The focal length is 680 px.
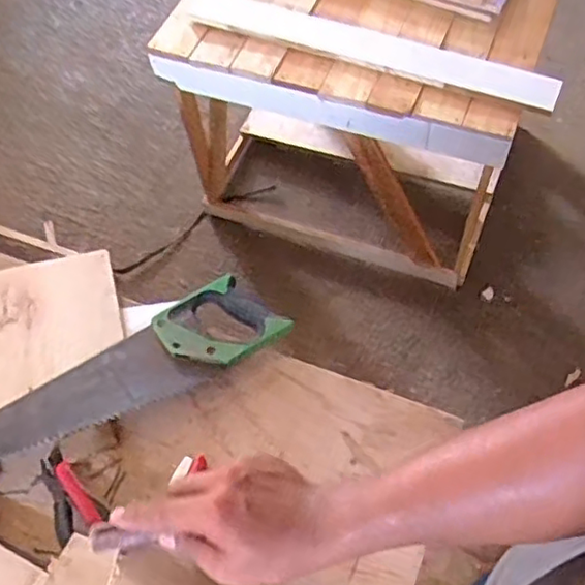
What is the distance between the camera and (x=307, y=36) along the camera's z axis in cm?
134.9

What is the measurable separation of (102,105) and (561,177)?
56.12 inches

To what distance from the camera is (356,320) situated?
175.5cm

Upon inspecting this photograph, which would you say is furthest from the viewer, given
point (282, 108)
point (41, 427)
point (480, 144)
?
point (282, 108)

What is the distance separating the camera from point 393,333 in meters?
1.73

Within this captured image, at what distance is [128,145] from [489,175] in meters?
1.10

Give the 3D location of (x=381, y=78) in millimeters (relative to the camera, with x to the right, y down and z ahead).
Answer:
(175, -417, 1292)

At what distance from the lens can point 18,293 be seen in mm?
885

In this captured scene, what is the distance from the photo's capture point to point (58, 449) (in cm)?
79.7

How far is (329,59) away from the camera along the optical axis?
132.5 cm

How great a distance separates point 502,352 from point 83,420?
3.802 feet

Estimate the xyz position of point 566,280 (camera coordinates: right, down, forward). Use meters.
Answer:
(0.698, -0.031, 1.676)

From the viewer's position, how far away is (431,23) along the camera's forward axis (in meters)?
1.34

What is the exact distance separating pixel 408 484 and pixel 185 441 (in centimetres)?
39.7

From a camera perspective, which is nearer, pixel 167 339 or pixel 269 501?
pixel 269 501

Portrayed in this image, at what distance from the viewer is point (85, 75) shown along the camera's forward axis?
2.25 m

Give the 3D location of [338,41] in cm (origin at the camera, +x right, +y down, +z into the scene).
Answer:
(9.3, -50.0, 132.8)

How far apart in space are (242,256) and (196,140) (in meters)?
0.34

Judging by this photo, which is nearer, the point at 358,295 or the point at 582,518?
the point at 582,518

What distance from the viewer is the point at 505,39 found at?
50.59 inches

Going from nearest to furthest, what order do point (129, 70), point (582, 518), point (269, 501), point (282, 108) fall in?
point (582, 518)
point (269, 501)
point (282, 108)
point (129, 70)

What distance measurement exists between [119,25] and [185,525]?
220.4 centimetres

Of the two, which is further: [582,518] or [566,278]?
[566,278]
